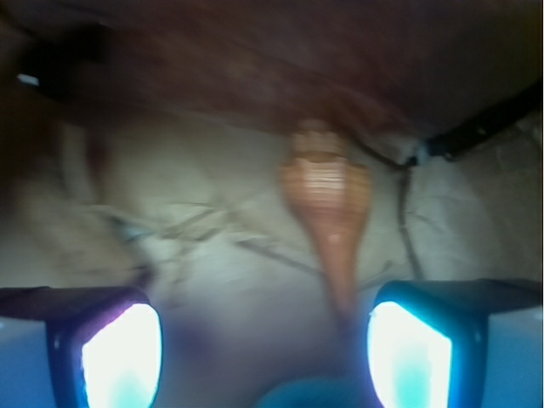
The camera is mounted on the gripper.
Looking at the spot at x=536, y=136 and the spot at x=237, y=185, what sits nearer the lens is the spot at x=536, y=136.
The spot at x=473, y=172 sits 9.8 cm from the camera.
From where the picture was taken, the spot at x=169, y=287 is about 10.3 cm away.
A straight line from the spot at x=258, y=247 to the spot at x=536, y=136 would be 9.7 cm long.
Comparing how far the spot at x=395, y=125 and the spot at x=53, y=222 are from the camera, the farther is the spot at x=395, y=125.
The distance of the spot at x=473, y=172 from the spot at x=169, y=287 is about 11.9 cm.
